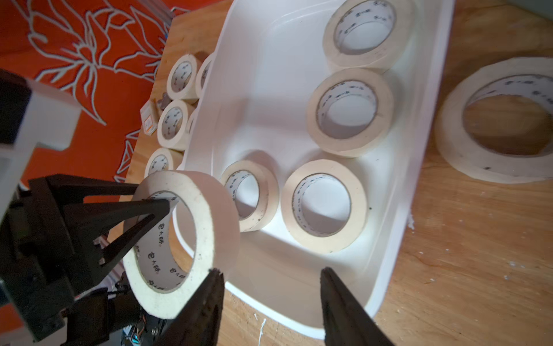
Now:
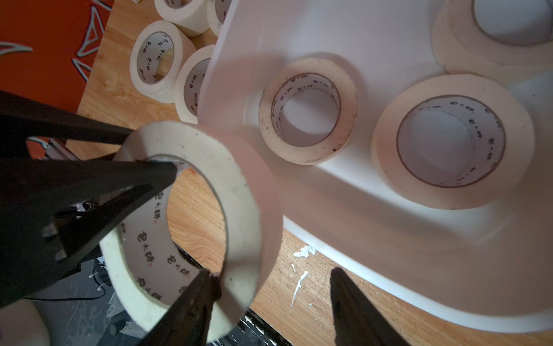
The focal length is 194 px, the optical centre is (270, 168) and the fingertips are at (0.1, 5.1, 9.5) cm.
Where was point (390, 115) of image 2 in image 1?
[286, 191]
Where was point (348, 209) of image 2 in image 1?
[282, 261]
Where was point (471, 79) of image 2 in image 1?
[325, 161]
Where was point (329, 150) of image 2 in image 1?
[256, 220]
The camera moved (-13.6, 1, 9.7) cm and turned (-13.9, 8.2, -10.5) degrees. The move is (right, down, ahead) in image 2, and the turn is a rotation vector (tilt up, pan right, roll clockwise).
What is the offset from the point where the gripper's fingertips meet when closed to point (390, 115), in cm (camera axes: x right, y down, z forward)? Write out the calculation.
Same point in image 1: (286, 191)
Lens distortion: small
With the camera's turn undone = (286, 191) rotated by (13.9, -8.2, 10.5) degrees = (258, 144)
Disparity in x = 258 - 390 = -132 px
Pixels from centre = 258 - 270 = -12 px
Depth = (focal length * move right - pixels from centre * move ahead) / disparity = (194 * (-13.6) - (-12) * 9.7) / (-132) = (-2638.4 - (-116.4)) / (-132) = -2522 / (-132) = 19.1 cm
Right of the camera ~ 11.8 cm
Down from the camera ~ -4.9 cm
From the fingertips = (right, down, depth) - fingertips = (11.8, -4.9, 19.1) - (0.1, 5.1, 9.5) = (11.7, -10.0, 9.6) cm
If I closed now, would that point be between the fingertips? no
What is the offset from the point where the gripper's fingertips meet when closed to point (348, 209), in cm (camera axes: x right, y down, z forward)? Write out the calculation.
Same point in image 1: (282, 261)
Lens distortion: small
With the camera's turn undone = (282, 261) rotated by (13.9, -8.2, 10.5) degrees = (243, 207)
Disparity in x = 243 - 348 = -105 px
Pixels from centre = 243 - 270 = -27 px
Depth = (focal length * move right - pixels from centre * move ahead) / disparity = (194 * (-13.6) - (-27) * 9.7) / (-105) = (-2638.4 - (-261.9)) / (-105) = -2376.5 / (-105) = 22.6 cm
Right of the camera ~ 9.1 cm
Down from the camera ~ 4.5 cm
From the fingertips = (right, down, depth) - fingertips = (9.1, 4.5, 22.6) - (0.1, 5.1, 9.5) = (9.0, -0.6, 13.1) cm
If I closed now, would that point be between the fingertips? no
